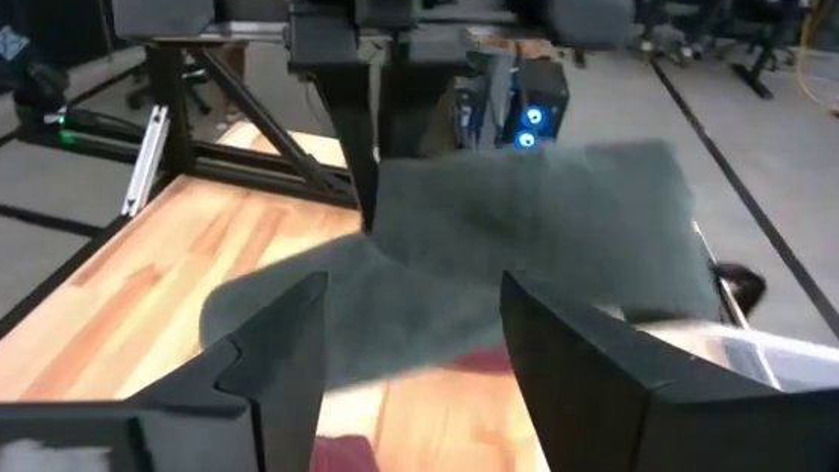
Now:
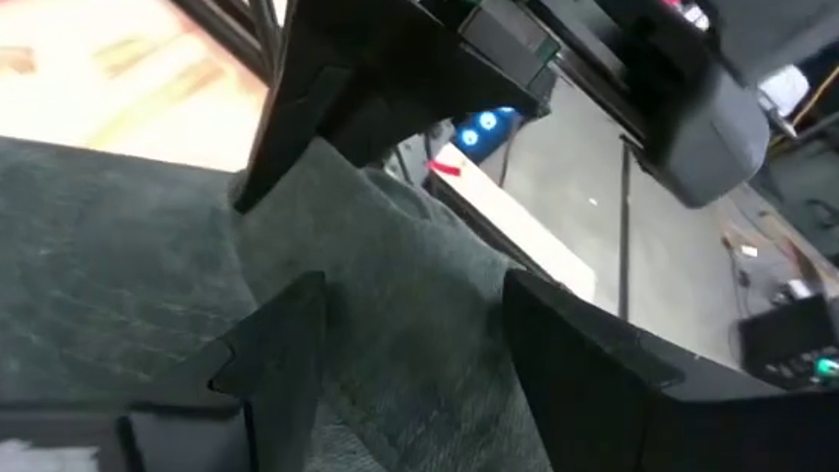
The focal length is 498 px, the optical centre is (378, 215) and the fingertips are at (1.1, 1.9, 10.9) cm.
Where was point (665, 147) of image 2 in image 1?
[554, 30]
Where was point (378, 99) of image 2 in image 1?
[397, 117]
